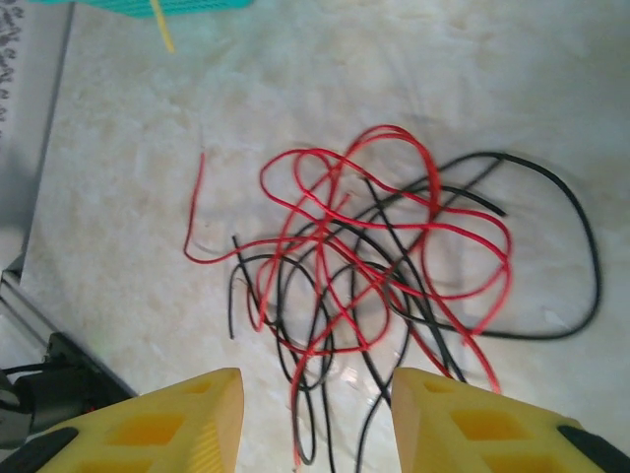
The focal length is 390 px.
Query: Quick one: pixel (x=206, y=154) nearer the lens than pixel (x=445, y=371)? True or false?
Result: False.
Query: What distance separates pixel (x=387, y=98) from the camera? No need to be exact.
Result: ~0.27 metres.
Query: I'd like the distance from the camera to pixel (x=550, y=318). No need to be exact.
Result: ~0.21 metres.
